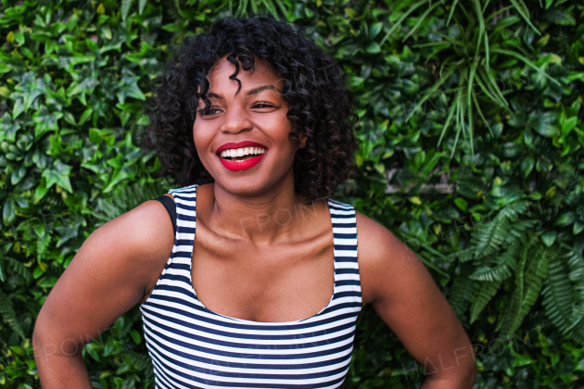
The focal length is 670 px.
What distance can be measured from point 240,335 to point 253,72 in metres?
0.77

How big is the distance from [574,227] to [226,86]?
153cm

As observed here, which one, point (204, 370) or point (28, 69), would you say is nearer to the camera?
point (204, 370)

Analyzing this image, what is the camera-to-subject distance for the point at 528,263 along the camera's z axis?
2723 millimetres

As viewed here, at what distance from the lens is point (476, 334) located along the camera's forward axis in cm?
281

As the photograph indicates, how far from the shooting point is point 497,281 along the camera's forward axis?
267 cm

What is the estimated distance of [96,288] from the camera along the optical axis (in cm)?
195

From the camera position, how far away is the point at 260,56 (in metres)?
1.99

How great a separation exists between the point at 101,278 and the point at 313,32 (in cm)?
126

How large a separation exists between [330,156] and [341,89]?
24cm

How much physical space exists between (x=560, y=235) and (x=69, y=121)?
6.35 ft

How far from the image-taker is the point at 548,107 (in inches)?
107

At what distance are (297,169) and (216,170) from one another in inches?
13.5

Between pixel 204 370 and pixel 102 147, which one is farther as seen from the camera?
pixel 102 147

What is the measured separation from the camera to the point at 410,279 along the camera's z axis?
84.7 inches

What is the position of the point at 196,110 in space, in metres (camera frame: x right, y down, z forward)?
(-0.29, -0.26, 2.03)

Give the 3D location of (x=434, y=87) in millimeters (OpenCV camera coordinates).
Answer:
(530, -412, 2664)

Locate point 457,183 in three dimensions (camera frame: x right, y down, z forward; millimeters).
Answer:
(623, -43, 2712)

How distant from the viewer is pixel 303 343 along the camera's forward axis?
197 cm

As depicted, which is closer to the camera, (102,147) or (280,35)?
(280,35)

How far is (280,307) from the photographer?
202cm
